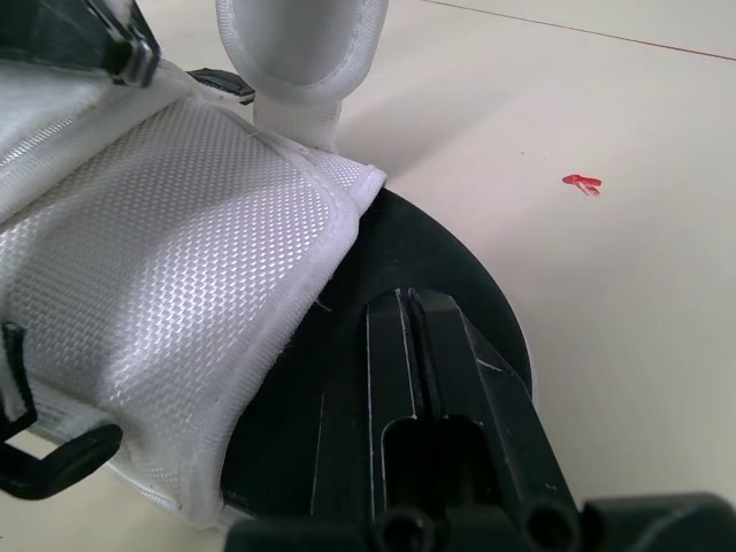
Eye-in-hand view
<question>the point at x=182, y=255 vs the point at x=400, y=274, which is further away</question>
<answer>the point at x=400, y=274</answer>
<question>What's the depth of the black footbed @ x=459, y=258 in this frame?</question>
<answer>0.116 meters</answer>
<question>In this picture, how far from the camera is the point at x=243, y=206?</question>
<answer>0.091 meters</answer>
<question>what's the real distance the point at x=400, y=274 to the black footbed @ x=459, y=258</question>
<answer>0.017 meters</answer>
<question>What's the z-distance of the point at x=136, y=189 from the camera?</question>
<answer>0.085 meters</answer>
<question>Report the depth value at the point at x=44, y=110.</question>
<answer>0.071 meters</answer>
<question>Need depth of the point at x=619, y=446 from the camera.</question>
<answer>0.098 meters</answer>
